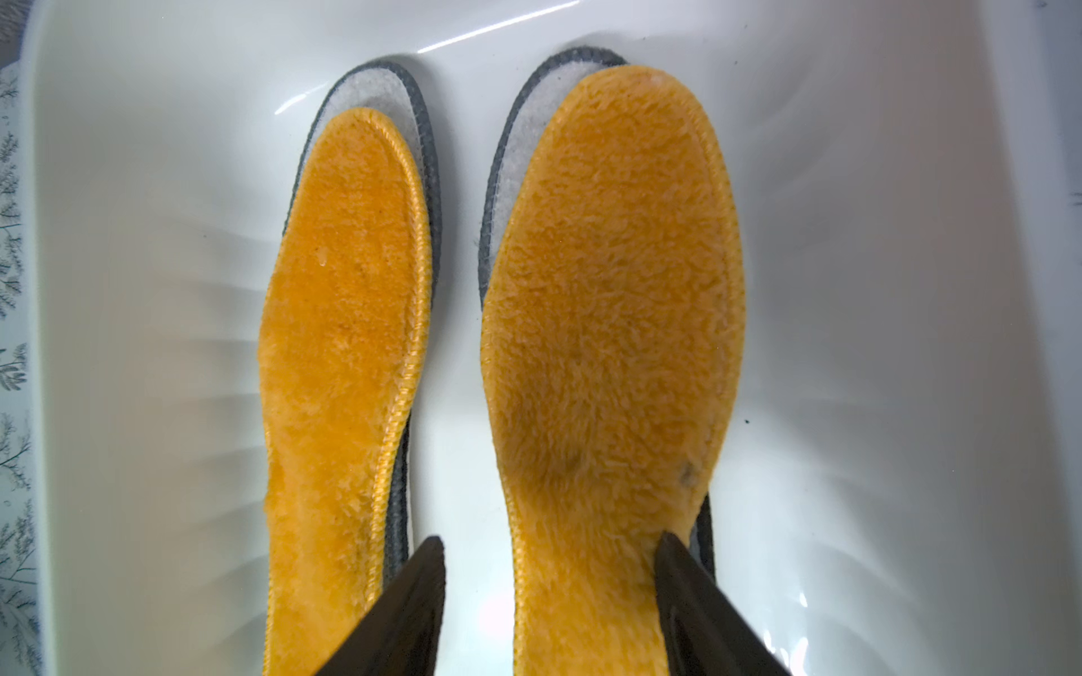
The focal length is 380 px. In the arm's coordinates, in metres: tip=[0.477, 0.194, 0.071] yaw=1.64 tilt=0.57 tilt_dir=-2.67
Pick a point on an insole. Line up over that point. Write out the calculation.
Insole: pixel (614, 301)
Going straight down, the gripper lands at: (557, 538)
Error right in the picture ≈ 0.016 m
Error up in the picture ≈ 0.062 m
Picture right, in the arm's axes = (cos(yaw), sin(yaw)) = (cos(1.64), sin(1.64)) = (-0.069, 0.998)
Picture up, in the arm's axes = (-sin(yaw), cos(yaw)) = (-0.998, -0.069)
Move = error right · picture right + error up · picture up = 0.016 · (-0.069, 0.998) + 0.062 · (-0.998, -0.069) = (-0.063, 0.012) m
Goal = tip + move = (0.477, 0.194) + (-0.063, 0.012) = (0.414, 0.206) m
Distance to move = √((-0.063)² + 0.012²) = 0.064 m
Lined up to begin with (within 0.02 m)? 0.064 ≥ 0.02, so no
